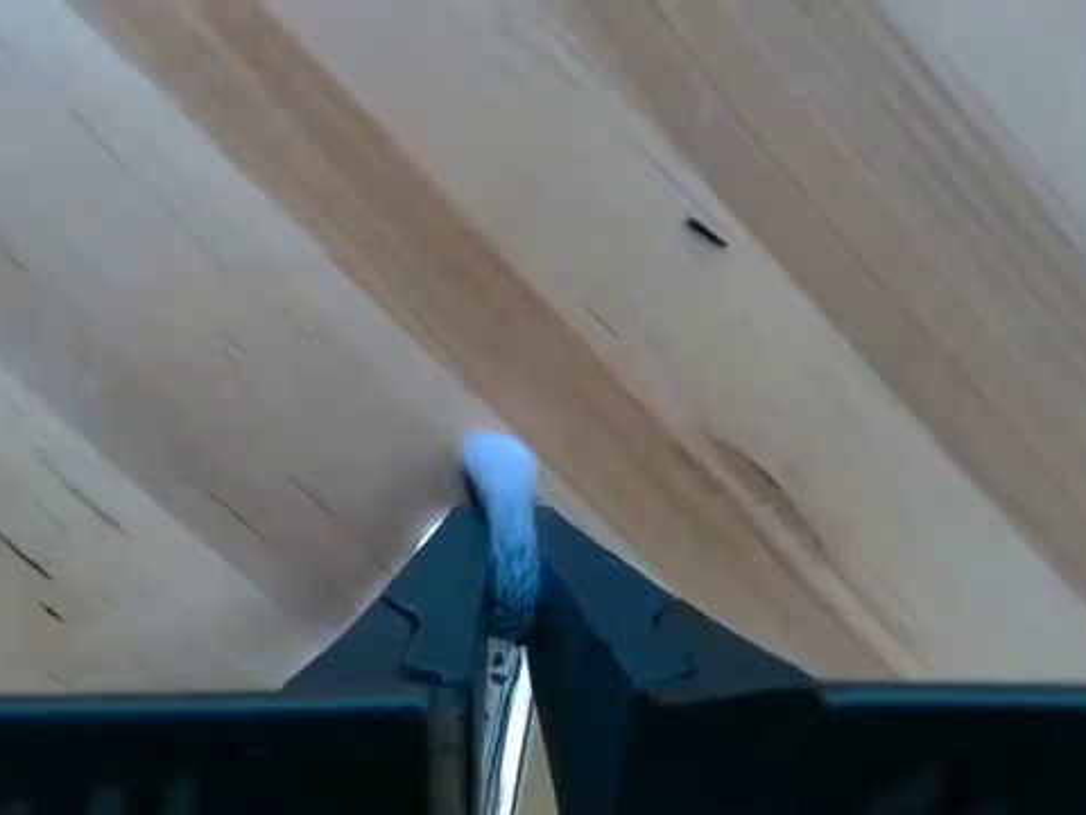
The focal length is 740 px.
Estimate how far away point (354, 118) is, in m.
0.087
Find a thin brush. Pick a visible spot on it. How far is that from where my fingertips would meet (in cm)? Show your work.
Where the fingertips would meet: at (513, 534), depth ≈ 10.9 cm
Thin brush: at (501, 467), depth ≈ 9.4 cm
Ahead = object depth − fingertip depth = 9.4 − 10.9 = -1.5 cm
Right of the fingertips ≈ -0.3 cm
Down from the fingertips ≈ -1.1 cm
Total distance = √(ahead² + right² + down²) = √((-1.5)² + (-0.3)² + (-1.1)²) = 1.9 cm
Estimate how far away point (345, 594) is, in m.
0.102
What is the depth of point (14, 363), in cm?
9.2
